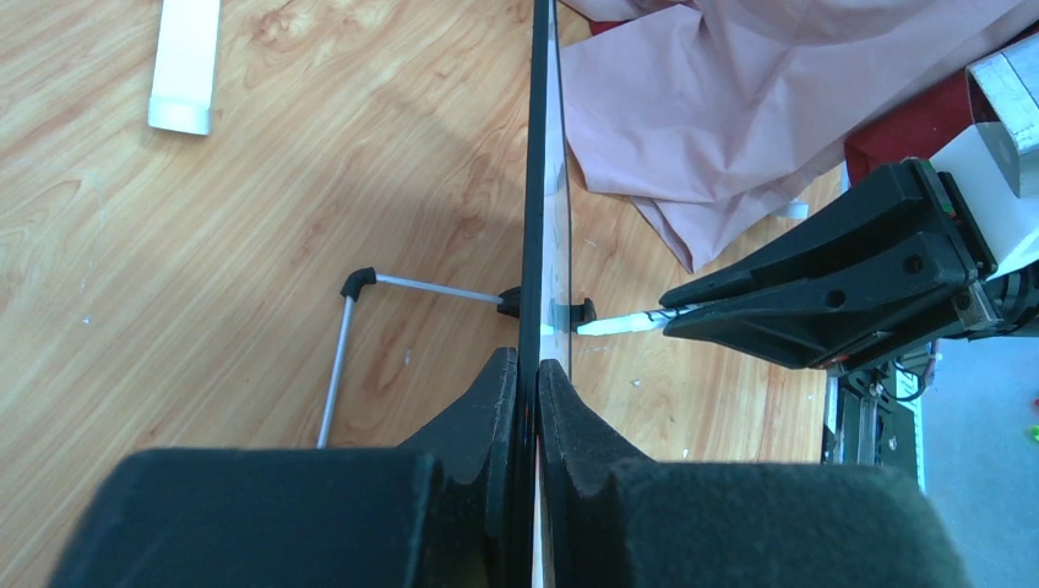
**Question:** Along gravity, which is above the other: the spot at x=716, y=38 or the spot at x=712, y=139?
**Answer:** spot at x=716, y=38

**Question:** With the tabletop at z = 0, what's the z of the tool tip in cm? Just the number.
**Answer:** 18.6

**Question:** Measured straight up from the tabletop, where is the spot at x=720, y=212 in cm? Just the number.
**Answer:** 2.3

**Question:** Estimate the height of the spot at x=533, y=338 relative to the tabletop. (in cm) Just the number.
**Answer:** 20.0

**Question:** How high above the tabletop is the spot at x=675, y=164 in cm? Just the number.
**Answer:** 2.8

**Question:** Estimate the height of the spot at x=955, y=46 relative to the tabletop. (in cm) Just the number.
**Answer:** 21.6

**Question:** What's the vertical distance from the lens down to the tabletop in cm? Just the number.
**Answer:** 31.6

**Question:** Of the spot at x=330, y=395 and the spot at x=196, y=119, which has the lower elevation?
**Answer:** spot at x=330, y=395

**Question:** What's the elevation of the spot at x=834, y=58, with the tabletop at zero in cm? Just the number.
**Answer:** 15.9

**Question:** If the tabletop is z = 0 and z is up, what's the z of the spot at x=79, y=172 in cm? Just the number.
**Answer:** 0.0

